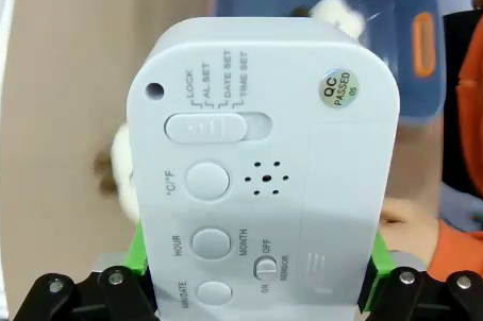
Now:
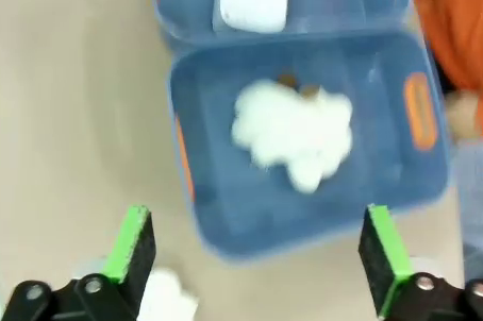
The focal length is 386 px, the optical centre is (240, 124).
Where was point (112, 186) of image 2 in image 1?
[138, 34]
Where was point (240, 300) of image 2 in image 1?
hidden
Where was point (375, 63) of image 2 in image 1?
out of view
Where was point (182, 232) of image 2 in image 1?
hidden
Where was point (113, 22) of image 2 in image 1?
out of view
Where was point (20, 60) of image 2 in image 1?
out of view
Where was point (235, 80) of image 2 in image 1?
out of view
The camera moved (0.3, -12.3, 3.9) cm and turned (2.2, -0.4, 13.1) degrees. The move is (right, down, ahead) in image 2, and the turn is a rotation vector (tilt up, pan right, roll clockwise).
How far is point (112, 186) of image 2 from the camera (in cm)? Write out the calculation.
In image 1: (138, 34)
Lens distortion: too large to triangulate
Depth ≈ 38.7 cm
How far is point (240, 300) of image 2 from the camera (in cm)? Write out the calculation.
In image 1: hidden, so can't triangulate
Depth ≈ 40.3 cm
